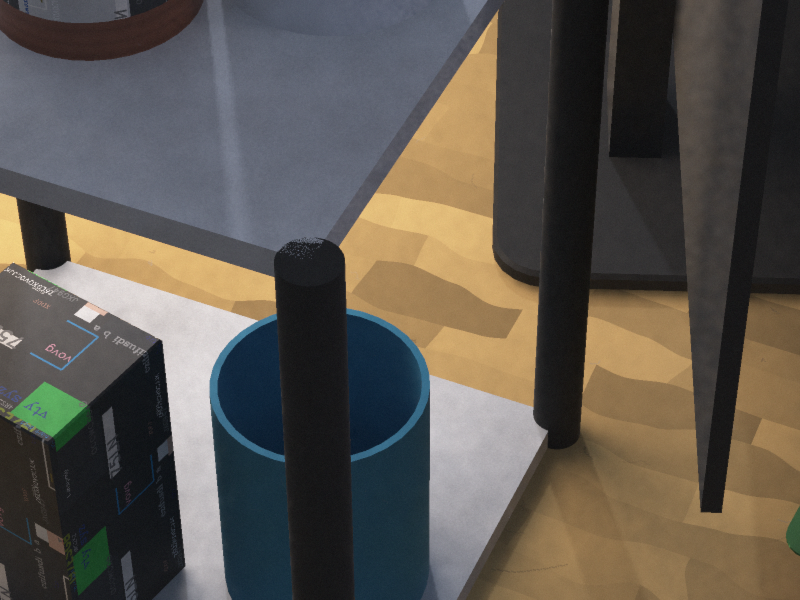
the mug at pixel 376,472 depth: 35.6 in
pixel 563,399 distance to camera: 40.8 in
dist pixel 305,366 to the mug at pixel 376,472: 7.3 in
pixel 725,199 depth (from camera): 34.3 in
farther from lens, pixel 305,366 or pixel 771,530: pixel 771,530
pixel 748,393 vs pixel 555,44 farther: pixel 748,393
